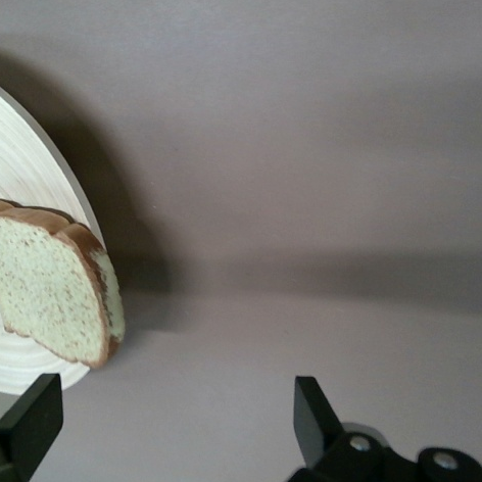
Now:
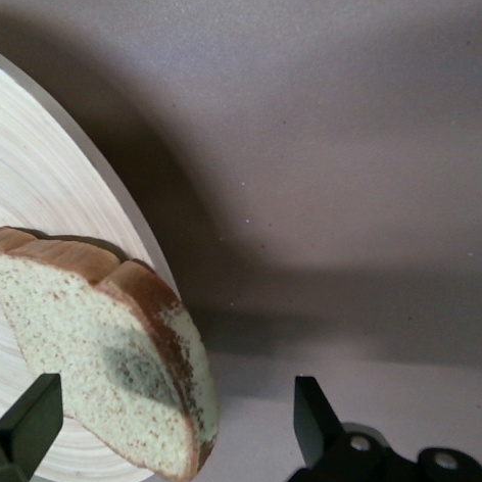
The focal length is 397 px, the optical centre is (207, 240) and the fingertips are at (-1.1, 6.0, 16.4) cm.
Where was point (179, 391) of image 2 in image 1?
[98, 299]
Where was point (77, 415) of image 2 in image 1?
[31, 332]
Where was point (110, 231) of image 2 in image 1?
[65, 204]
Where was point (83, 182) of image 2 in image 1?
[50, 172]
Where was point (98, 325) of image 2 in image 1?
[53, 261]
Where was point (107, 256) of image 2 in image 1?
[62, 220]
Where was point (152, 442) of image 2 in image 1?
[81, 340]
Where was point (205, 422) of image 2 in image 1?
[113, 322]
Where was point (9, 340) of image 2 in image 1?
out of view
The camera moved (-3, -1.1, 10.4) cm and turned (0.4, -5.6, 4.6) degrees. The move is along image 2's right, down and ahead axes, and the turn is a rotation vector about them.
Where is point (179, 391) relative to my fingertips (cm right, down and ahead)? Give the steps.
In image 1: (98, 299)
Lens distortion: small
Without the rotation = (98, 299) rotated by (-0.4, 5.6, -4.6) degrees = (144, 307)
Disparity in y = 307 − 391 = -84 px
Pixels from centre = 307 − 240 = 67 px
Depth = (focal length × move down − pixels from centre × move ahead) ÷ disparity = (397 × (-1.1) − 67 × 10.4) ÷ (-84) = (-436.7 − 696.8) ÷ (-84) = -1133.5 ÷ (-84) = 13.5 cm
Right of the camera = (x − centre x) × depth ÷ focal length = (179 − 207) × 13.5 ÷ 397 = -1.0 cm
Down from the camera = (y − centre y) × depth ÷ focal length = (391 − 240) × 13.5 ÷ 397 = 5.1 cm
Offset = (right, down, depth) − fingertips = (-1.0, 5.1, 13.5) − (-1.1, 6.0, 16.4) = (0.1, -0.9, -2.9) cm
Would closing now pinch that exact spot? maybe
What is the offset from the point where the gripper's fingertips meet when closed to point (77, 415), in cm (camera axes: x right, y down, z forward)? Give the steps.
In image 1: (31, 332)
Lens distortion: small
Without the rotation = (31, 332) rotated by (-0.4, 5.6, -4.6) degrees = (83, 343)
Disparity in y = 343 − 415 = -72 px
Pixels from centre = 343 − 240 = 103 px
Depth = (focal length × move down − pixels from centre × move ahead) ÷ disparity = (397 × (-1.1) − 103 × 10.4) ÷ (-72) = (-436.7 − 1071.2) ÷ (-72) = -1507.9 ÷ (-72) = 20.9 cm
Right of the camera = (x − centre x) × depth ÷ focal length = (77 − 207) × 20.9 ÷ 397 = -6.8 cm
Down from the camera = (y − centre y) × depth ÷ focal length = (415 − 240) × 20.9 ÷ 397 = 9.2 cm
Offset = (right, down, depth) − fingertips = (-6.8, 9.2, 20.9) − (-1.1, 6.0, 16.4) = (-5.7, 3.2, 4.5) cm
Would closing now pinch that exact spot? no
